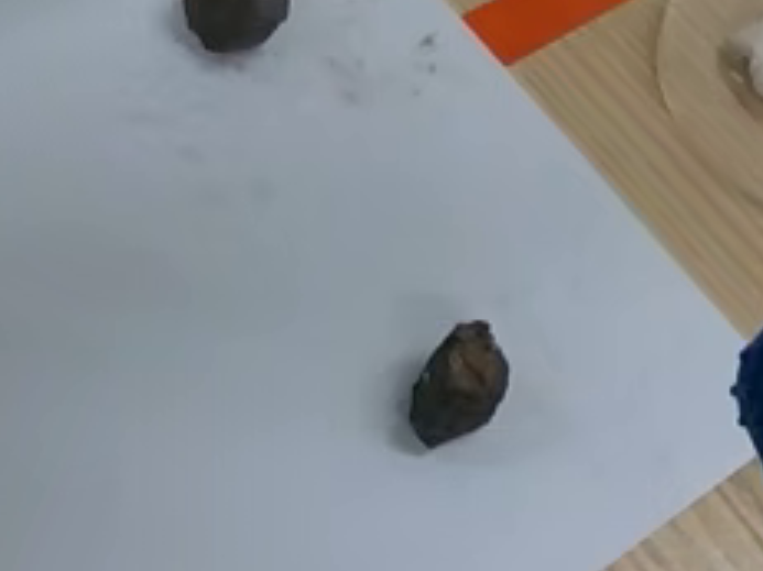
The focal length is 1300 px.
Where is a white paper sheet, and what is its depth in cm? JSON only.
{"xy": [77, 302], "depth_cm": 30.4}
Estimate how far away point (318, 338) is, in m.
0.305
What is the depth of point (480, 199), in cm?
32.5
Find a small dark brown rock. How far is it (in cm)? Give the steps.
Location: (457, 387)
Edge pixels: (417, 438), (495, 344)
Size in the image = sqrt((495 - 417)^2 + (438 - 344)^2) = 122 px
Physical size: about 2.8 cm
Depth = focal length * physical size / size in the image = 1300 * 2.8 / 122 = 29.8 cm
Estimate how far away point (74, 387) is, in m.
0.295
